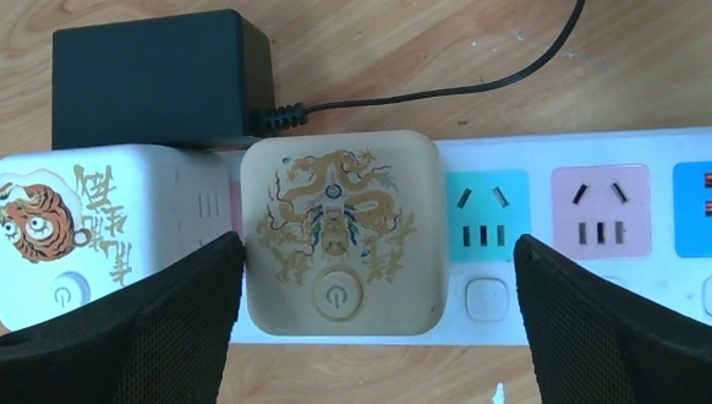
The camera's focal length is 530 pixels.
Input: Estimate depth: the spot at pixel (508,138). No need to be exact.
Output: 192 mm
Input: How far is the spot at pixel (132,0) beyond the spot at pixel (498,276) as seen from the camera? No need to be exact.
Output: 52 mm
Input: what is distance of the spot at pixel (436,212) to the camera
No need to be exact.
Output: 141 mm
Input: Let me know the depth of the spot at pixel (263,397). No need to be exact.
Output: 253 mm
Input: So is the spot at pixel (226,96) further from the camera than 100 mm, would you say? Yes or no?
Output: yes
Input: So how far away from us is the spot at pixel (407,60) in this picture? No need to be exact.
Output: 224 mm
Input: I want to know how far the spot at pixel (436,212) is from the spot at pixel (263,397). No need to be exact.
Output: 156 mm
